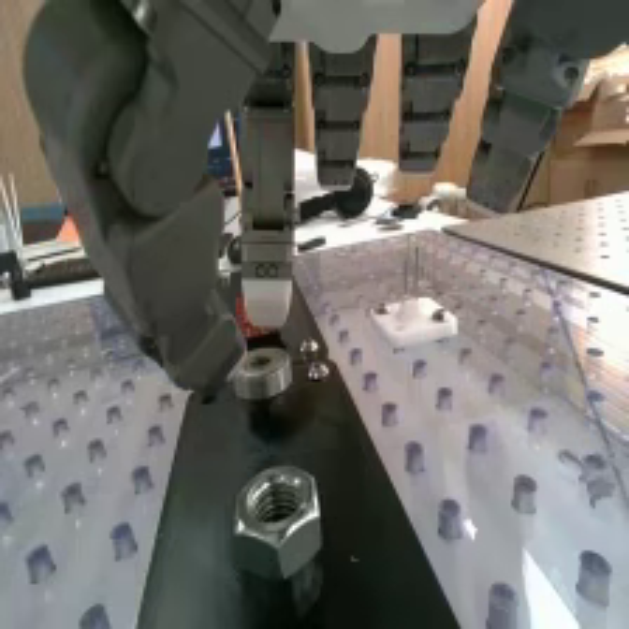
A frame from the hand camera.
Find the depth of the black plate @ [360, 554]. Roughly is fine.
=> approx. 10 cm
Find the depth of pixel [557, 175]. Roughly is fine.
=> approx. 285 cm
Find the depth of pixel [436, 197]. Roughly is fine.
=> approx. 250 cm
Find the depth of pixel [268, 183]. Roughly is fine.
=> approx. 14 cm
